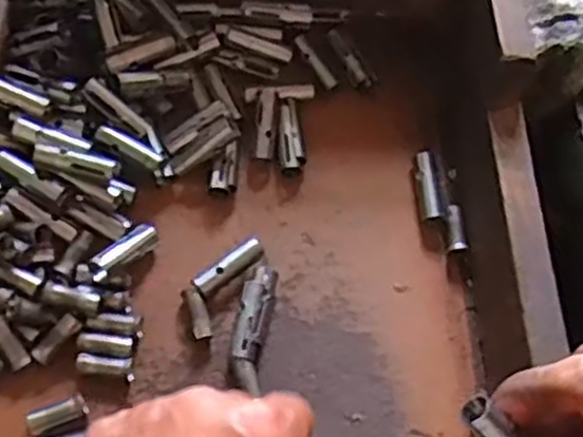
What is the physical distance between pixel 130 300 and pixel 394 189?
0.475ft

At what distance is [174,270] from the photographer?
386 mm

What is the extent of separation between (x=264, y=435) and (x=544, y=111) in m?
0.247

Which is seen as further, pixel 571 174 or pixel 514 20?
pixel 571 174

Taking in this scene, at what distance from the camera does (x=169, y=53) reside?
0.400 metres

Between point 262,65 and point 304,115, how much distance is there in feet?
0.117

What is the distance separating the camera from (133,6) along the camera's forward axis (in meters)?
0.408

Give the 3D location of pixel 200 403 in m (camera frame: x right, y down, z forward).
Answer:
(-0.031, 0.064, 0.274)

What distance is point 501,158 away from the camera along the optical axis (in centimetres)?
36.5

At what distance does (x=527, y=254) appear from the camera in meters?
0.346

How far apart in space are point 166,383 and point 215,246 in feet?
0.233

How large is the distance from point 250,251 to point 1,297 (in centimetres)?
11.5

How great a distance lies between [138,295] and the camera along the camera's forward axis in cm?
38.0

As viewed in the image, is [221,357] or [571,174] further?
[571,174]

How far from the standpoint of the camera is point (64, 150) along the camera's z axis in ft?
1.204

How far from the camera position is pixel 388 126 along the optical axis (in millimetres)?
432

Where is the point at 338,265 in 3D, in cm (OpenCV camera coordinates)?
(2.3, 2.3, 39.5)

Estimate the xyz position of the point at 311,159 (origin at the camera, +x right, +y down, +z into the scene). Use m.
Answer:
(0.010, -0.030, 0.415)

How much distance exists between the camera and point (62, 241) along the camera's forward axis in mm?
376

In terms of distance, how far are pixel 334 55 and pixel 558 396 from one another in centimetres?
23.9

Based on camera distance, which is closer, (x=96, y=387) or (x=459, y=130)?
(x=96, y=387)
